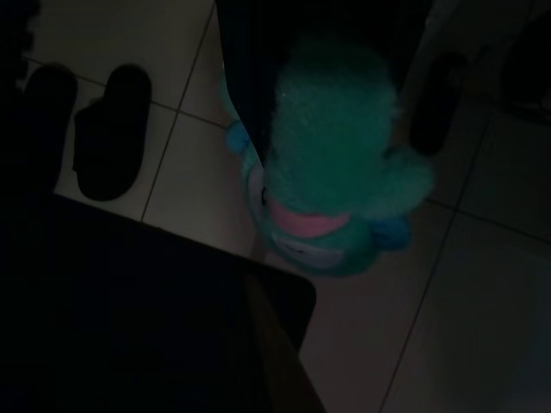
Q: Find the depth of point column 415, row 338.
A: 673 mm
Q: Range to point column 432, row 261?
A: 676 mm
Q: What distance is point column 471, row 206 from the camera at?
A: 666 mm
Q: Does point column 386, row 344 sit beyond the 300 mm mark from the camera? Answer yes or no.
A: yes
